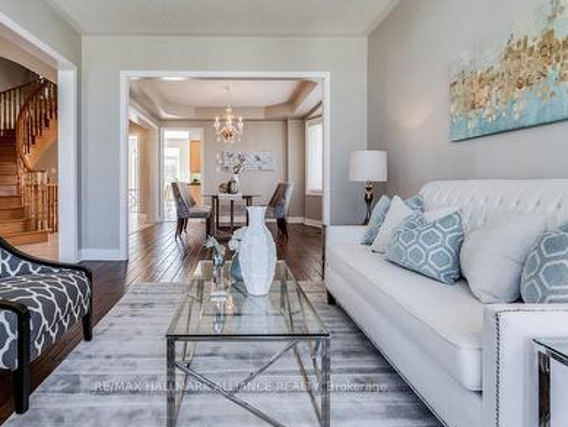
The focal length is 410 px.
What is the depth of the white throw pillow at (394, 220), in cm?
269.2
